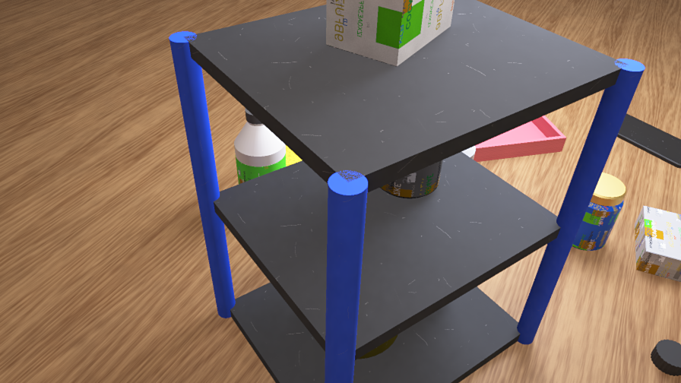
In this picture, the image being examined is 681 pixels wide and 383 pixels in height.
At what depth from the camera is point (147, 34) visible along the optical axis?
1.234m

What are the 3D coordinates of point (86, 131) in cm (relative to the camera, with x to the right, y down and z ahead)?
(-42.8, -10.2, 92.5)

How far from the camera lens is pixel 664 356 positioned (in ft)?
1.935

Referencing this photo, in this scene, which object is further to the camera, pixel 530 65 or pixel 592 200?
pixel 592 200

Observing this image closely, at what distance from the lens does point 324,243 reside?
0.484 meters

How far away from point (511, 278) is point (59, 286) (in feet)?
1.819

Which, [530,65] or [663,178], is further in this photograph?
[663,178]

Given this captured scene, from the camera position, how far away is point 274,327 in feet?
1.994

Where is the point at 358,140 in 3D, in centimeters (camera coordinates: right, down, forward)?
(1.1, -3.0, 32.3)

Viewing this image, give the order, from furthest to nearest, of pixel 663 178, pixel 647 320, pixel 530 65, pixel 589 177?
pixel 663 178 → pixel 647 320 → pixel 589 177 → pixel 530 65

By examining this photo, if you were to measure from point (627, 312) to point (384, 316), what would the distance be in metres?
0.388

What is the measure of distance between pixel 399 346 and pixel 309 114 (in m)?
0.339

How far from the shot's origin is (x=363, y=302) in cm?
43.5

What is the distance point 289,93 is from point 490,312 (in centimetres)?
39.5

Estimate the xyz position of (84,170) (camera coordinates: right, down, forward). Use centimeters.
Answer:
(-39.1, -3.2, 84.1)

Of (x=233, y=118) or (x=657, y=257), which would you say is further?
(x=233, y=118)

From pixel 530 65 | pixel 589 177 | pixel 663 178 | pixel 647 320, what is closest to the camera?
pixel 530 65

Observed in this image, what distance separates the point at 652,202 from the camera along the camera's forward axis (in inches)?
32.21

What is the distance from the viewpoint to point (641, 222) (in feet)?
2.450

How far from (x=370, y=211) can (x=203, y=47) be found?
211mm

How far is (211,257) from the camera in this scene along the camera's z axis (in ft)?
1.872

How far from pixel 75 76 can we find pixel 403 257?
87.6 cm

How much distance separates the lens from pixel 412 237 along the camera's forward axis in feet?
1.619
